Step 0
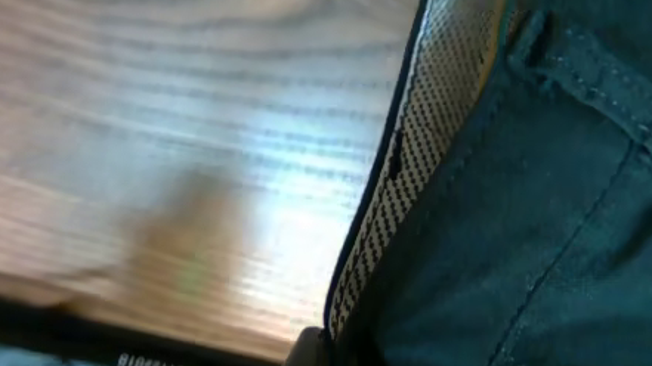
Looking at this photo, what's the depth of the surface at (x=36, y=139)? 0.20 m
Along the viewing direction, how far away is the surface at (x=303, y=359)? 0.08 m
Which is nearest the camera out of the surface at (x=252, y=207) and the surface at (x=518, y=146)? the surface at (x=518, y=146)
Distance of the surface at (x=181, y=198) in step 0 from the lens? 0.22 m
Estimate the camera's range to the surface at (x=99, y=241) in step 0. 0.23 m
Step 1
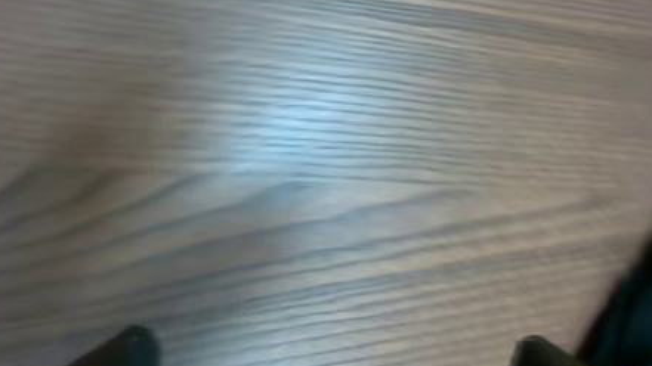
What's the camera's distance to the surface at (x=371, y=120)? 0.24 m
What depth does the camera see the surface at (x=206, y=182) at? 0.22 m
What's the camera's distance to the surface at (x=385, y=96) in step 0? 0.19 m
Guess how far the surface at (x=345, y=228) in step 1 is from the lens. 0.24 m
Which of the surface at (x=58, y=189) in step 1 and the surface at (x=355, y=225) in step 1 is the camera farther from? the surface at (x=355, y=225) in step 1
